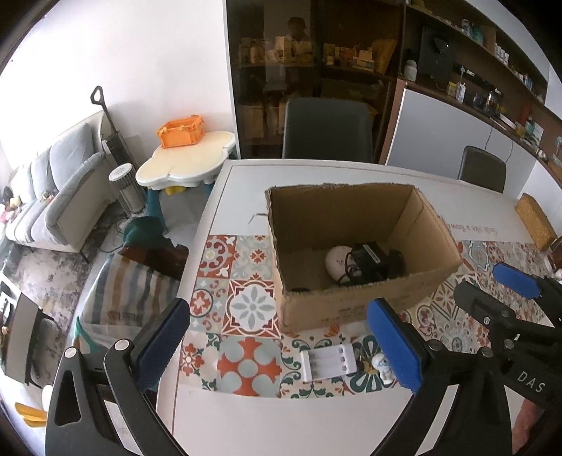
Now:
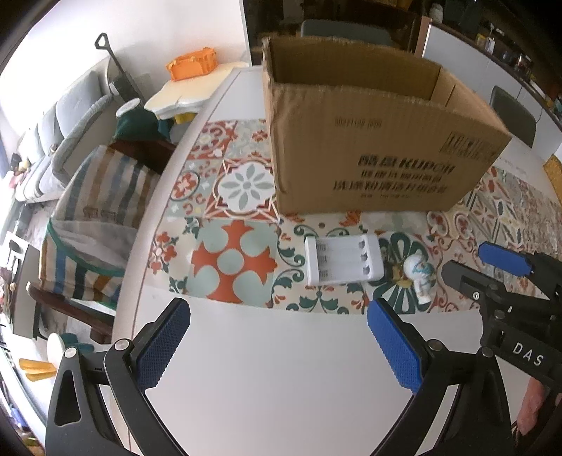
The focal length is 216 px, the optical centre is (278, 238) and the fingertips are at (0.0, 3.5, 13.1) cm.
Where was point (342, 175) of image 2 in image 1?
[327, 316]
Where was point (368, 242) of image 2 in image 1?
[345, 350]
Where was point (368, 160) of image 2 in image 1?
[345, 309]
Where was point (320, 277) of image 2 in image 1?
[312, 376]
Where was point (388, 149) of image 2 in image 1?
[359, 303]
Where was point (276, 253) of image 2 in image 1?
[281, 361]
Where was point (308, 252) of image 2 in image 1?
[303, 360]
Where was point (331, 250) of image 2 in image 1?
[319, 357]
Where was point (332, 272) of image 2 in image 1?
[320, 371]
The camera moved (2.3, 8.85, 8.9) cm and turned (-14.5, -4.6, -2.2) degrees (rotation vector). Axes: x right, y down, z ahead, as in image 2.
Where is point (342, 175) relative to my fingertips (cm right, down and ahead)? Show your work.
Match in image 1: (327, 316)
Lens distortion: too large to triangulate
Depth by eye ≈ 17.4 cm
Right of the camera ≈ 5.5 cm
Down from the camera ≈ -5.4 cm
Offset = (right, down, depth) - fingertips = (5.5, -5.4, 17.4) - (0.0, 3.5, 13.1) = (5.5, -8.9, 4.3) cm
Would the fingertips close on that exact spot? no
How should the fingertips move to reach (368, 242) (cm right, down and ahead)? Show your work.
Match in image 1: (345, 350)
Lens distortion: too large to triangulate
Depth by eye ≈ 20.1 cm
Right of the camera ≈ 8.9 cm
Down from the camera ≈ 0.4 cm
Offset = (right, down, depth) - fingertips = (8.9, 0.4, 20.1) - (0.0, 3.5, 13.1) = (8.9, -3.1, 7.0) cm
Would the fingertips close on that exact spot? no
